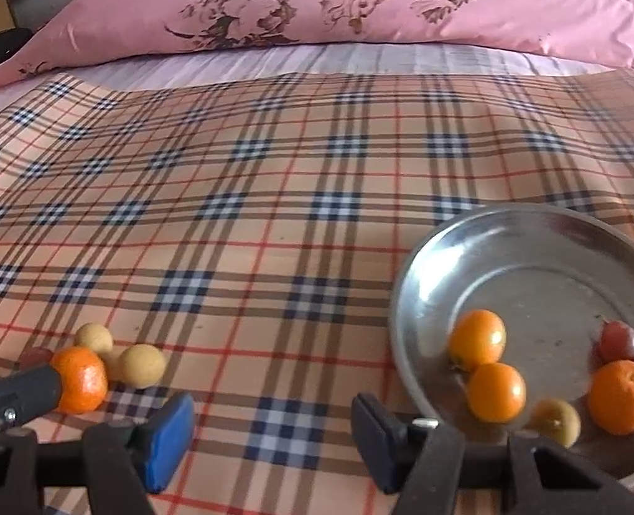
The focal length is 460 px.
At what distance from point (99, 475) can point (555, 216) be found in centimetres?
33.0

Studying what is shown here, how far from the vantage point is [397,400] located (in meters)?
0.25

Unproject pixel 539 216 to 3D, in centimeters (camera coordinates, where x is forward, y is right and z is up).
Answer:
(31.2, 16.2, 3.2)

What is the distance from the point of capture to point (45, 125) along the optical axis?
0.59 m

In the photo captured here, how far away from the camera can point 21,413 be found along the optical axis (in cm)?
13.8

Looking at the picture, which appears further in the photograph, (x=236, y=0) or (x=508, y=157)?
(x=236, y=0)

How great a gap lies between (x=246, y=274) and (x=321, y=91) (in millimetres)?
321

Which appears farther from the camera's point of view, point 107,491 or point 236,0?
point 236,0

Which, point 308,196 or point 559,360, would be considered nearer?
point 559,360

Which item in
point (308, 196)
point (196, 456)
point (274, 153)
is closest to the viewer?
point (196, 456)

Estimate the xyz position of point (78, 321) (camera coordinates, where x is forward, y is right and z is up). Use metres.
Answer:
(0.317, -0.180, -0.046)

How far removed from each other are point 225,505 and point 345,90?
0.48m

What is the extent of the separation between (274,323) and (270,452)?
0.299ft

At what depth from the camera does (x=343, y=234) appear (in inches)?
13.94

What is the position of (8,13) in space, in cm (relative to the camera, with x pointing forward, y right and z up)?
(178.2, -155.2, 132.7)

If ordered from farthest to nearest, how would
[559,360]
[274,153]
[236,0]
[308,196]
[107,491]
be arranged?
[236,0], [274,153], [308,196], [559,360], [107,491]

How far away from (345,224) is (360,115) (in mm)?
177

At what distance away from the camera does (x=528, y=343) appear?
0.27 m

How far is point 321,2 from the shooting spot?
2.350 ft

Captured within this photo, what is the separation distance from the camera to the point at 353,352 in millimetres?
275

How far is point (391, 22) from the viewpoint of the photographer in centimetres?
71.9

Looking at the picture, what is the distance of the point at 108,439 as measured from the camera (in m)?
0.08

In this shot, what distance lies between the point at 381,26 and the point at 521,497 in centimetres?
79.6
